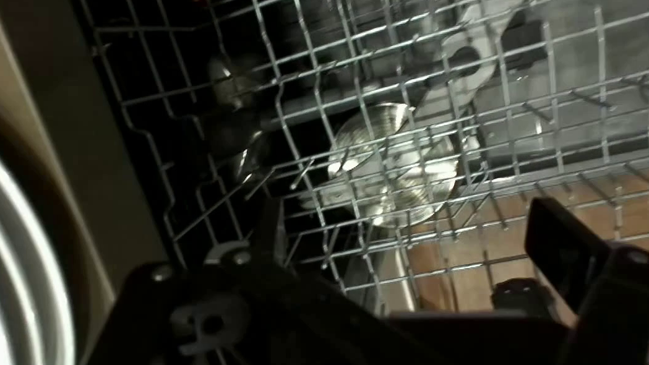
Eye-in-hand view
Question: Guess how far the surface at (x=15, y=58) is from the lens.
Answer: It's 16.4 cm away.

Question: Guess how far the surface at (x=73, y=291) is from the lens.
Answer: It's 18.5 cm away.

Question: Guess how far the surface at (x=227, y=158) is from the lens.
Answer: It's 44.3 cm away.

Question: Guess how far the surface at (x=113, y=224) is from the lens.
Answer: It's 19.3 cm away.

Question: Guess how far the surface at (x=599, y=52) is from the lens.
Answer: It's 41.6 cm away.

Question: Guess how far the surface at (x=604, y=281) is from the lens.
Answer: It's 9.9 cm away.

